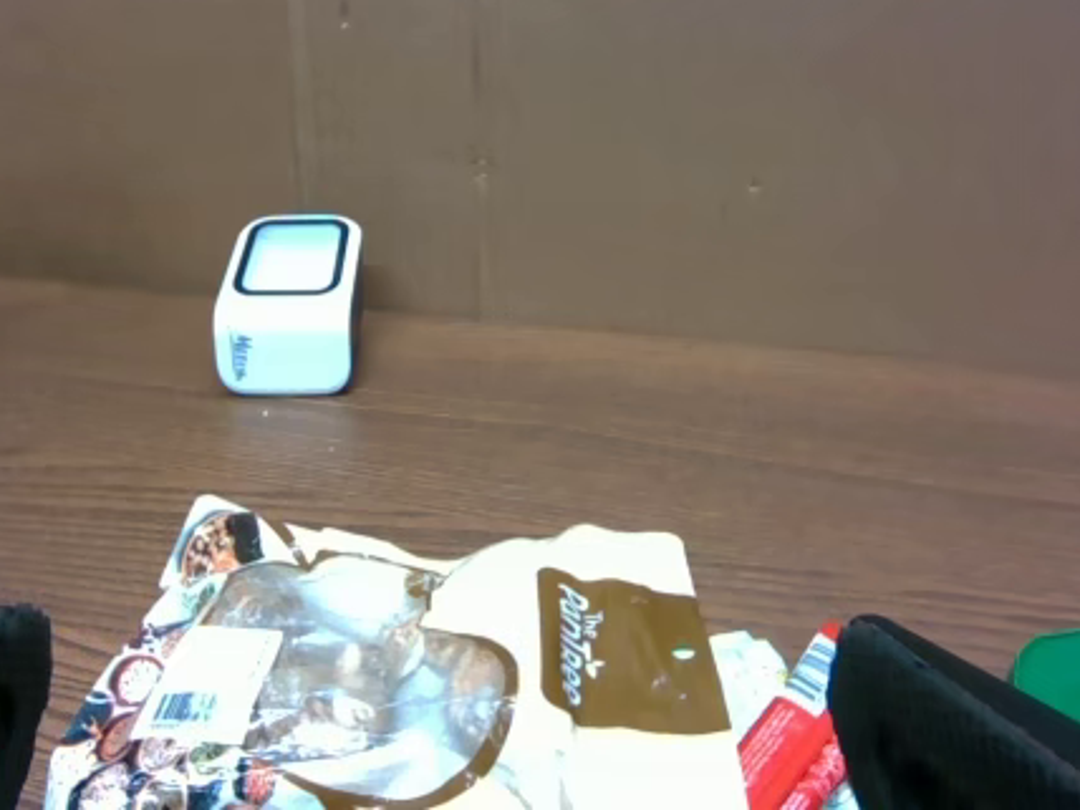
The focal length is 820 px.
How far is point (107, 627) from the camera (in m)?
0.355
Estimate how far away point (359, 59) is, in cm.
60.1
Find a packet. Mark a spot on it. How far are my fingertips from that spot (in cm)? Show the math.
Where the fingertips would meet: at (440, 652), depth ≈ 9.5 cm
Packet: at (344, 672), depth ≈ 29.3 cm
Forward = object depth - fingertip depth = 29.3 - 9.5 = 19.8 cm
Right of the fingertips ≈ -3.5 cm
Down from the fingertips ≈ 8.0 cm
Straight-line distance = √(forward² + right² + down²) = √(19.8² + (-3.5)² + 8.0²) = 21.6 cm
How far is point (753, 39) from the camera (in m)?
0.520
